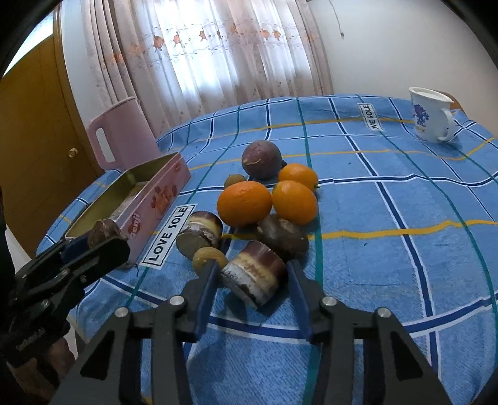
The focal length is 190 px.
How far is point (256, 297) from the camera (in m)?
0.099
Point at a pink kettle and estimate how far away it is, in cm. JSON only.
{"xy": [130, 138], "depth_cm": 41.9}
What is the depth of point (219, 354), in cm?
9.2
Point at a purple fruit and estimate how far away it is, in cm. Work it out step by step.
Location: (261, 158)
Edges: (242, 162), (281, 157)
Size in pixels = sqrt((281 - 242)^2 + (162 - 157)^2) = 39 px
True size: about 4.7 cm
Depth = focal length * true size / size in pixels = 190 * 4.7 / 39 = 22.9 cm
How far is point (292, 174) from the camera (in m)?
0.177
